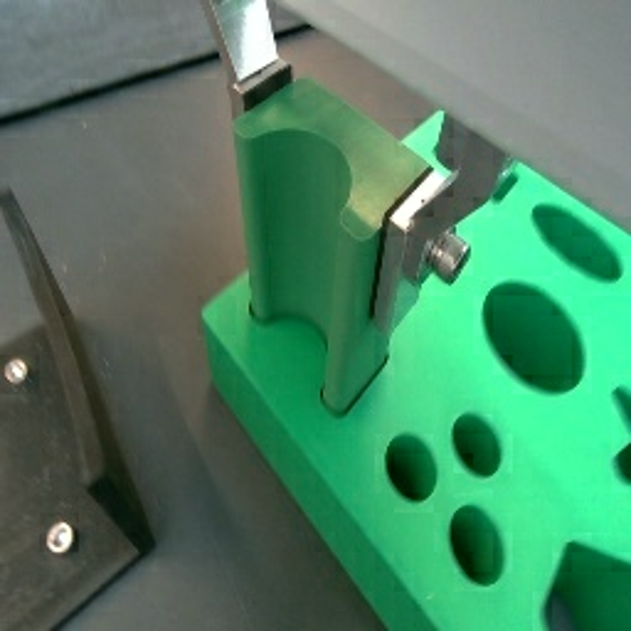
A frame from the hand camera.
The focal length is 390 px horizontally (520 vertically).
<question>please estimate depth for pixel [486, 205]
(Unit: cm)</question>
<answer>Close to 23.7cm.</answer>
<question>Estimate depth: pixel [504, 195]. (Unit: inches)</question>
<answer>The depth is 9.7in.</answer>
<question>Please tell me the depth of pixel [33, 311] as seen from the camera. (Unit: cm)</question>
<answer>Roughly 22.6cm.</answer>
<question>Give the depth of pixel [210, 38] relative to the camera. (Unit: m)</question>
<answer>The depth is 0.368m.</answer>
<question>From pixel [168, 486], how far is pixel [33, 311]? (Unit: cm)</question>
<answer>~12.0cm</answer>
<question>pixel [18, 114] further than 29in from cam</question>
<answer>no</answer>
